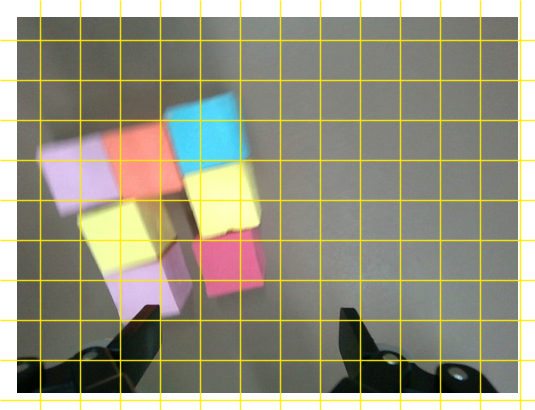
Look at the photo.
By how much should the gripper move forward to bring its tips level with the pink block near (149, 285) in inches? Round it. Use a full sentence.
The approach depth from the fingertips to the pink block near (149, 285) is about 5 inches.
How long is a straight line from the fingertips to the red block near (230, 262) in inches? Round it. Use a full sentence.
The distance separating the red block near (230, 262) from the fingertips is 5 inches.
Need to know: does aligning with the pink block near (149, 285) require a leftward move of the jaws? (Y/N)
Y.
